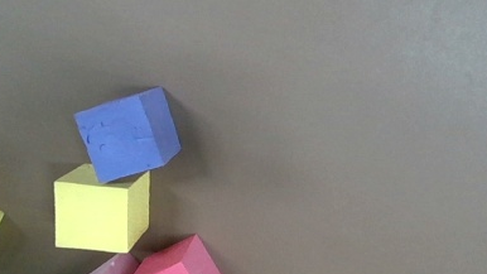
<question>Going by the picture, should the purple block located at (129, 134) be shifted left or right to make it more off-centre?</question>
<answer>left</answer>
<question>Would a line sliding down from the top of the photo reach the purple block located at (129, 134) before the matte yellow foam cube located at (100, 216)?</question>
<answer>yes</answer>
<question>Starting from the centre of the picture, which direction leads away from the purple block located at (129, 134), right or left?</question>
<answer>right</answer>
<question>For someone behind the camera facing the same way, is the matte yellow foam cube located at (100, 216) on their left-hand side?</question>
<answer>yes</answer>
